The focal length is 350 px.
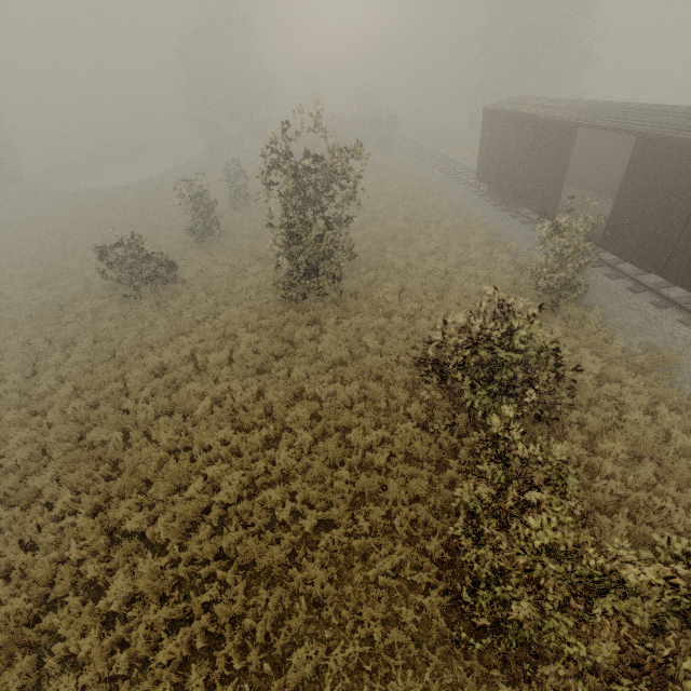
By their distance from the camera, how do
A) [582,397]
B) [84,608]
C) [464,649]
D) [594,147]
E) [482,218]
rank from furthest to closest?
1. [482,218]
2. [594,147]
3. [582,397]
4. [84,608]
5. [464,649]

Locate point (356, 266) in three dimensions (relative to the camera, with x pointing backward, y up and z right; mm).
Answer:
(-16969, 3898, 557)

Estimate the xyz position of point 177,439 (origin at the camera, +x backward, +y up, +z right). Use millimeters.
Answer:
(-10039, -2745, -4878)

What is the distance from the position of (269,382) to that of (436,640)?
306 inches

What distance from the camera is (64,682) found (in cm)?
584

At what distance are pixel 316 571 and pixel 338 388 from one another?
5.21m

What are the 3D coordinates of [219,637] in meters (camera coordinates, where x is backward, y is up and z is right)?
(-6.35, -5.37, -2.31)

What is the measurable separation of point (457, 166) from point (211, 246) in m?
20.7

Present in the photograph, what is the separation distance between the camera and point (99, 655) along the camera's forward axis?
612 centimetres

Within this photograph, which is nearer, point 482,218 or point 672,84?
point 482,218

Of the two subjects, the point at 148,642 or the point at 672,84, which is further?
the point at 672,84

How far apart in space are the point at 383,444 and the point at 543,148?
47.3ft

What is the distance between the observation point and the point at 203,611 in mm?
6570

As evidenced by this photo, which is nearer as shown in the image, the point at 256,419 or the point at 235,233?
the point at 256,419

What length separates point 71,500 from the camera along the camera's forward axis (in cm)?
883

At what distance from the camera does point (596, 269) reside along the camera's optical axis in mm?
13508

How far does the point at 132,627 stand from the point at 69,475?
4.32m

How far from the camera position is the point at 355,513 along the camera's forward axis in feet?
23.9

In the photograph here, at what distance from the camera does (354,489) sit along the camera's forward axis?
7.96 meters

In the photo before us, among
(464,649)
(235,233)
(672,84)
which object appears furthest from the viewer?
(672,84)

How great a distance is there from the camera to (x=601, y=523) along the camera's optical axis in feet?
22.4

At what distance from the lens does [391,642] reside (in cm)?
602
